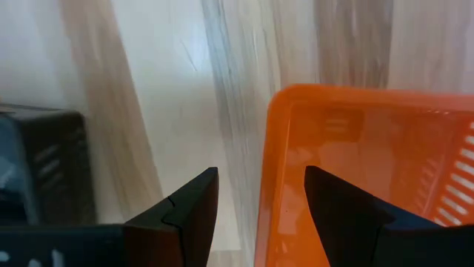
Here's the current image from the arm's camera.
side offset from the gripper to the orange basket at (389, 138) (inches; use signs: + is right): 2.9
EE-frame vertical error the orange basket at (389, 138) (inches; positive means down): -0.4
end effector approach distance the orange basket at (389, 138) (inches): 1.1
